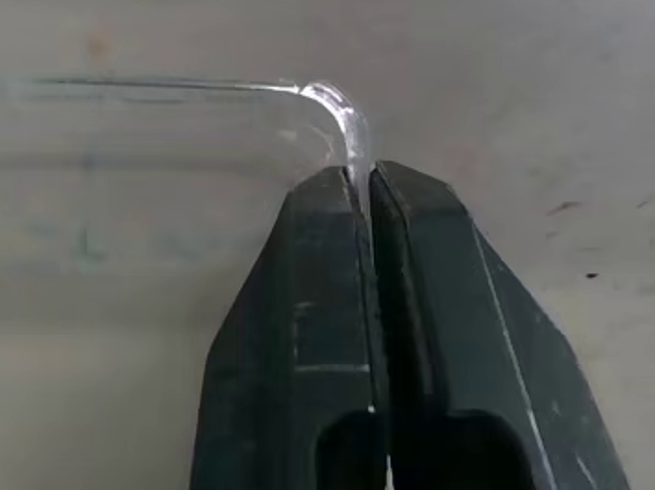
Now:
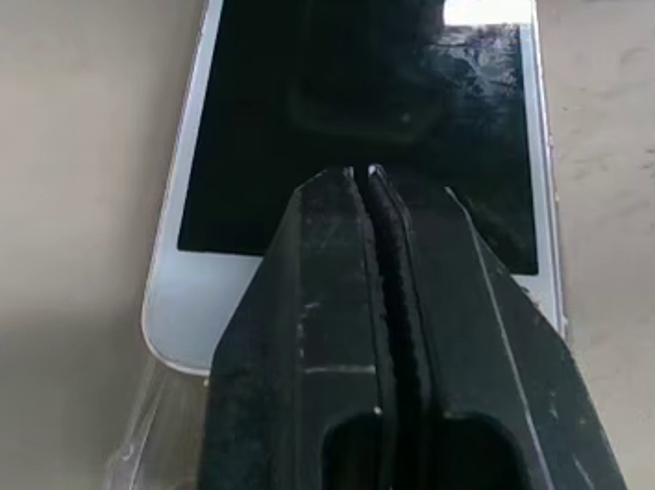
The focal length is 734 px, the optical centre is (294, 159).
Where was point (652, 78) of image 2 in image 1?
hidden
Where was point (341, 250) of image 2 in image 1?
on the gripper
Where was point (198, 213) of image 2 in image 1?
out of view
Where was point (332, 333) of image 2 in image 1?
on the gripper
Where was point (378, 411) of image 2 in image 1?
on the gripper
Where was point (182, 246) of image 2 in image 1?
out of view
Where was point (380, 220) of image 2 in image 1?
on the gripper
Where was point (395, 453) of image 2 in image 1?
on the gripper
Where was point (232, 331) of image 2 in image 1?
on the gripper
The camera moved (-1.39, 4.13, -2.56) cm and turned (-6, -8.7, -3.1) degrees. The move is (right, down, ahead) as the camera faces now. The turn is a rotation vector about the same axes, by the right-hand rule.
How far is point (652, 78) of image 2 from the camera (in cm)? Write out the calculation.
Same point in image 1: hidden, so can't triangulate
Depth by eye ≈ 12.8 cm
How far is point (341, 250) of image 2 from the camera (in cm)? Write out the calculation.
Same point in image 1: it moves with the camera, so can't triangulate
Depth by eye ≈ 7.3 cm
